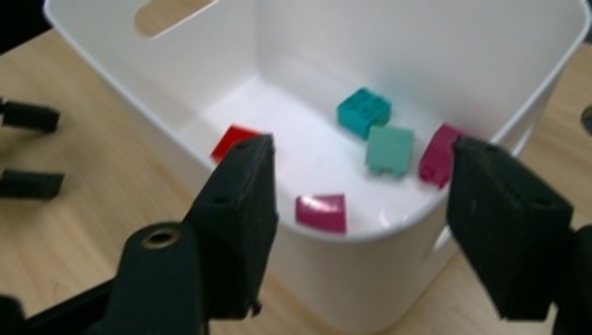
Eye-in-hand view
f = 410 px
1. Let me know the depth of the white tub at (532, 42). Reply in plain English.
The distance between the camera and the white tub at (532, 42) comes out to 20.8 cm.
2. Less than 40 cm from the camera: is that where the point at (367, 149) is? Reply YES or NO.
YES.
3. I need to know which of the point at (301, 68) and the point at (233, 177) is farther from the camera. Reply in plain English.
Depth comparison of the point at (301, 68) and the point at (233, 177): the farther is the point at (301, 68).
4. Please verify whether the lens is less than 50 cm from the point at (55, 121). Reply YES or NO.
YES.
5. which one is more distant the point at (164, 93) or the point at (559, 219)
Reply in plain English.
Of the point at (164, 93) and the point at (559, 219), the more distant from the viewpoint is the point at (164, 93).
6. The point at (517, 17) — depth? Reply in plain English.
The distance between the lens and the point at (517, 17) is 20.9 cm.
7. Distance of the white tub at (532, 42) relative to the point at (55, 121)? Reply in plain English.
The distance from the point at (55, 121) to the white tub at (532, 42) is 39.4 cm.
